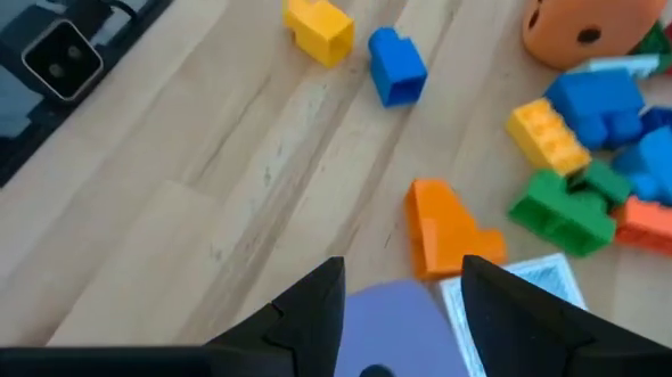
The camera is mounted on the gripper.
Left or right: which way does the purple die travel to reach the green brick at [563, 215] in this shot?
Right
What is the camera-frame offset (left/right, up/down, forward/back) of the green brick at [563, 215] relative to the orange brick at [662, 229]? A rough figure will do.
7 centimeters to the left, 1 centimeter up, 0 centimeters back
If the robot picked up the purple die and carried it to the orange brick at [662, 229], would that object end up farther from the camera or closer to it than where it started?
Farther
